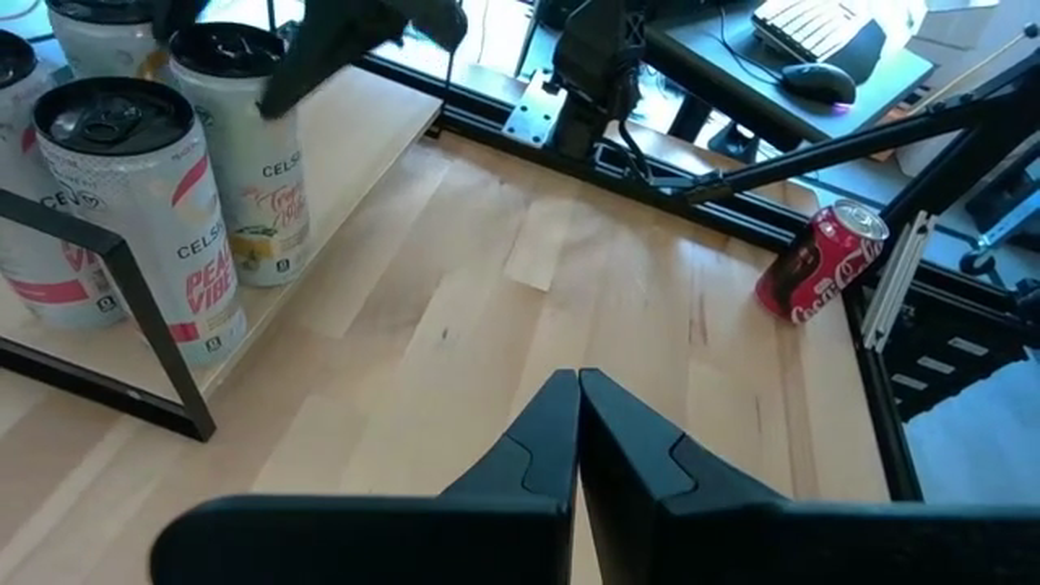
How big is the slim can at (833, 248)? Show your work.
Physical size ≈ 12.9 cm
Edges: (770, 311), (870, 212)
Apparent size = √((870 - 770)² + (311 - 212)²) = 141 px
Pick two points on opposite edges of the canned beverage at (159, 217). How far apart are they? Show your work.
Physical size ≈ 15.8 cm
Edges: (90, 78), (228, 354)
Apparent size = √((228 - 90)² + (354 - 78)²) = 309 px
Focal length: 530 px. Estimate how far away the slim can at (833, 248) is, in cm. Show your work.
Distance = focal length · physical size / apparent size = 530 · 12.9 / 141 = 48.5 cm
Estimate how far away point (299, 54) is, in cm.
24.9
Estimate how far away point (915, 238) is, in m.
0.55
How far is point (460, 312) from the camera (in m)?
0.45
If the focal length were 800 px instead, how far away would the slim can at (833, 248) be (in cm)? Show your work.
Distance = focal length · physical size / apparent size = 800 · 12.9 / 141 = 73.2 cm
